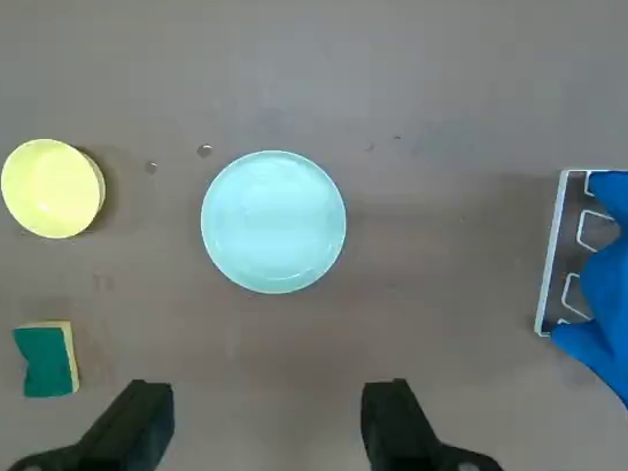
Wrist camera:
Looking through the camera, the point at [67, 78] is about 53.7 centimeters away.
The point at [235, 329] has a depth from the camera of 61.0 centimeters.
The point at [371, 193] lies at a distance from the point at [547, 331] of about 31.2 centimeters.
The distance between the camera and the point at [327, 302] comes out to 60.5 centimeters.
In camera coordinates, the point at [371, 193] has a depth of 57.5 centimeters.
